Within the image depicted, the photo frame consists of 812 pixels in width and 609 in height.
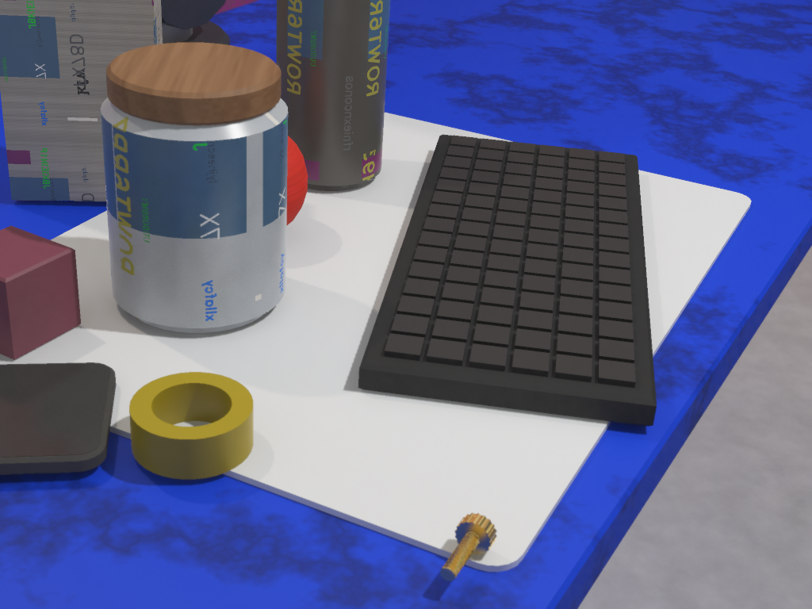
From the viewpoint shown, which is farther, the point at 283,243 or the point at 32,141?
the point at 32,141

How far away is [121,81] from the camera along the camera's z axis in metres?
0.52

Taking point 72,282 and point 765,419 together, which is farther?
point 765,419

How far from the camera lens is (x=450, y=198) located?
0.69 m

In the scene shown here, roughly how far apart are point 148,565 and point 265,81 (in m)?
0.22

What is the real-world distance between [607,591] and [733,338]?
41.26 inches

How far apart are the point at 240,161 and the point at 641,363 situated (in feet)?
0.66

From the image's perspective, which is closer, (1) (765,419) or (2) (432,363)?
(2) (432,363)

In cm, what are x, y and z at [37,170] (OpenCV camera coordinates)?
(-21.0, -7.7, 68.0)

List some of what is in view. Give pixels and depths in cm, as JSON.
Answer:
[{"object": "jar", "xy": [196, 185], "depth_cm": 52.6}, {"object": "keyboard", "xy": [521, 285], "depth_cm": 60.1}]

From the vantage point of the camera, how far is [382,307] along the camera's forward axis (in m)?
0.57

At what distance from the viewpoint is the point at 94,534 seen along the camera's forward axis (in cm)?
44.1

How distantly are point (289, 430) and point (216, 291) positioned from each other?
8.8 cm

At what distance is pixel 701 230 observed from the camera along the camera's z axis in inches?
27.92

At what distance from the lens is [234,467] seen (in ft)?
1.56

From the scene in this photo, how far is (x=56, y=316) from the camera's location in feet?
1.81

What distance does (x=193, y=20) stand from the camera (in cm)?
85.1

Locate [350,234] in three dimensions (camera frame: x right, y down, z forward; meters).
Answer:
(-0.031, -0.040, 0.675)
